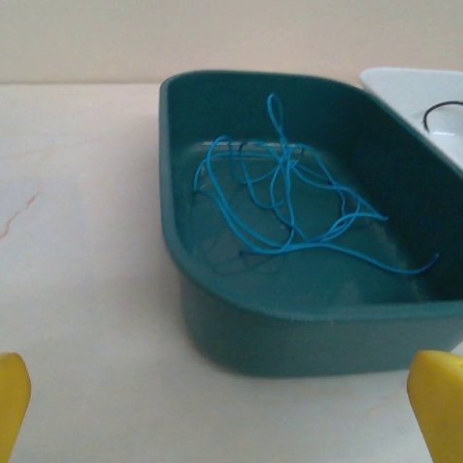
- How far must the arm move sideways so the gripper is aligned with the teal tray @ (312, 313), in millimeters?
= right 31
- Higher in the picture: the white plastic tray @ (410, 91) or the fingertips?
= The white plastic tray @ (410, 91).
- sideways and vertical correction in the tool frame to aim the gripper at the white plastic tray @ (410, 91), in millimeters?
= right 190 / up 36
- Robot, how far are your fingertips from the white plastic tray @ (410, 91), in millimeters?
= 375
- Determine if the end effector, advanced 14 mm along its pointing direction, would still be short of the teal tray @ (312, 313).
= Yes.
